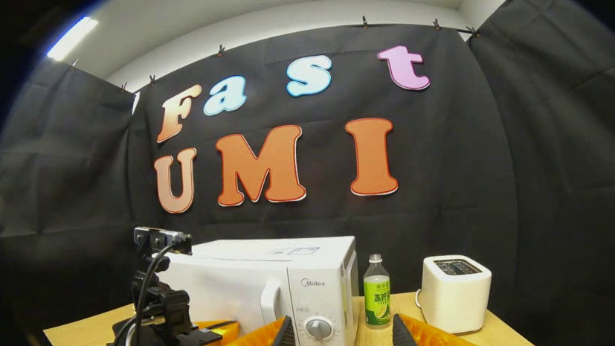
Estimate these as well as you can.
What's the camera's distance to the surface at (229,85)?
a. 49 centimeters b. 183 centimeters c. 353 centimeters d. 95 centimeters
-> d.
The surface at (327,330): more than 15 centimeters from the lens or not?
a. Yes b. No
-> a.
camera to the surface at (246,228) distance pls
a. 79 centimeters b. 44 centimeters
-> a.
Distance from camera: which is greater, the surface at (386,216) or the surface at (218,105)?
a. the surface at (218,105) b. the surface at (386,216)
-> a.
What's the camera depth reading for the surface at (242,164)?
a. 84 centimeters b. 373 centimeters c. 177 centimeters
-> a.
